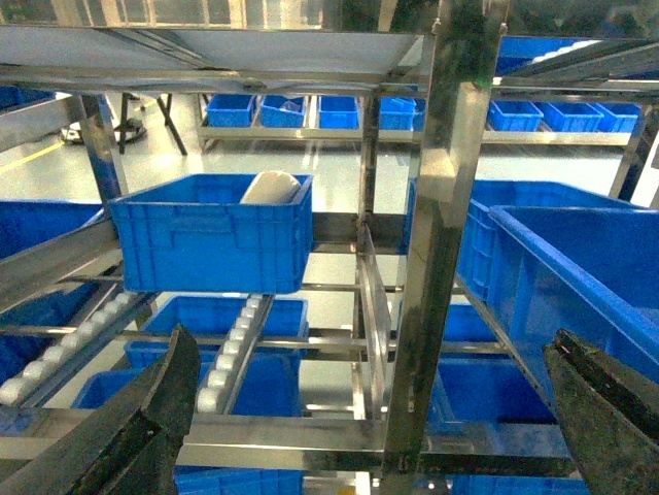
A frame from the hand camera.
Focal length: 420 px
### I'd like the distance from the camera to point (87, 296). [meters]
Roughly 1.040 m

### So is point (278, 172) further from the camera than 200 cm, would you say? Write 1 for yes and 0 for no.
0

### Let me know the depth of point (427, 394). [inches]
Roughly 14.9 in

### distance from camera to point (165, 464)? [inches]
Roughly 3.4 in

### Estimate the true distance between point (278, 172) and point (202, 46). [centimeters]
Roughly 67.4 cm

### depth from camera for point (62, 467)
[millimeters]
Roughly 66 mm

